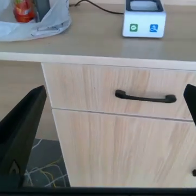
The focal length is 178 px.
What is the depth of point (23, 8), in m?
0.441
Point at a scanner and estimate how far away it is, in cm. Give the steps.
Position in the image: (143, 22)
Edges: (123, 18), (165, 18)
Span in pixels = 165 − 123 = 42 px
Actual span ≈ 9.1 cm
Distance = focal length × actual span ÷ span in pixels = 178 × 9.1 ÷ 42 = 38.6 cm
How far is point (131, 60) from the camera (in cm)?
33.7
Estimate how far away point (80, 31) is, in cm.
44.5
